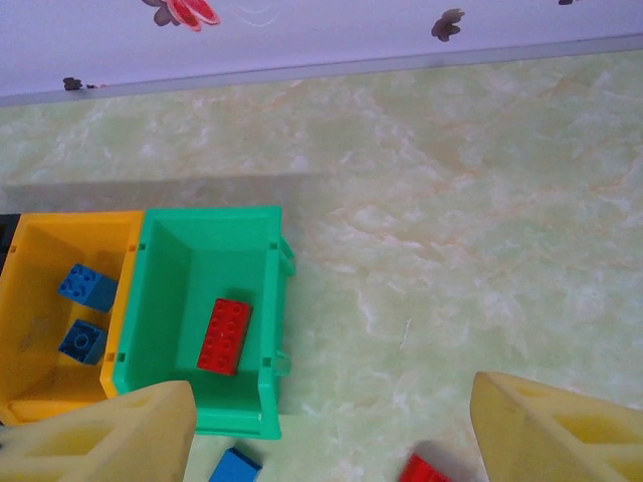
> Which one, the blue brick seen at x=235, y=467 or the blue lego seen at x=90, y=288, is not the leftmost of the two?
the blue brick
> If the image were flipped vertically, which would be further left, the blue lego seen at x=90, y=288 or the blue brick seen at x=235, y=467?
the blue lego
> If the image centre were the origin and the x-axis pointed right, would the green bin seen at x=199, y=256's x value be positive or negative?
negative
